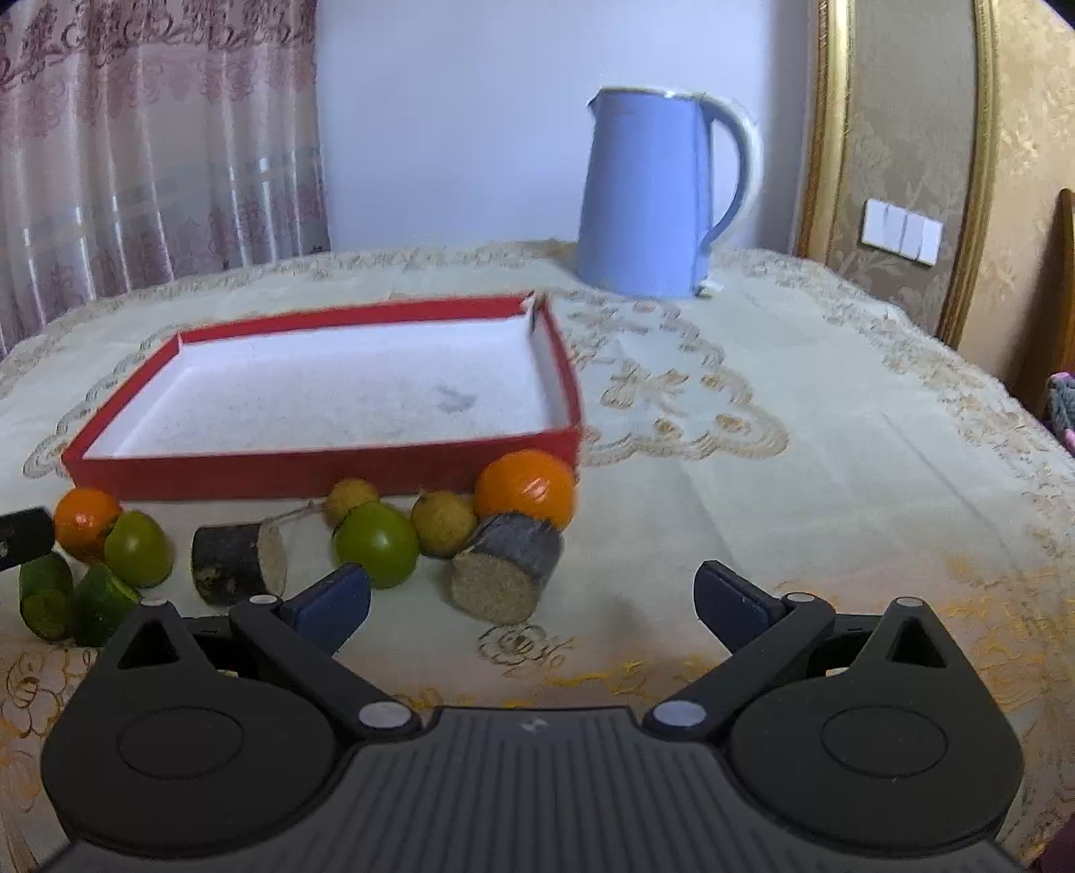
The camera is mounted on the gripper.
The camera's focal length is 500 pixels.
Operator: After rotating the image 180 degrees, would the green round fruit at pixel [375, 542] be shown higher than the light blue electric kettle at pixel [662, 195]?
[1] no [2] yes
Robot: [2] yes
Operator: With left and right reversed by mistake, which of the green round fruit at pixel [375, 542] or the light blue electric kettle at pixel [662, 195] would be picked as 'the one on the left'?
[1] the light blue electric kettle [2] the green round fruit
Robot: [1] the light blue electric kettle
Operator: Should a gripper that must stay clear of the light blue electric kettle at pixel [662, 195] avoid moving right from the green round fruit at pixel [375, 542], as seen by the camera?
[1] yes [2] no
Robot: [1] yes
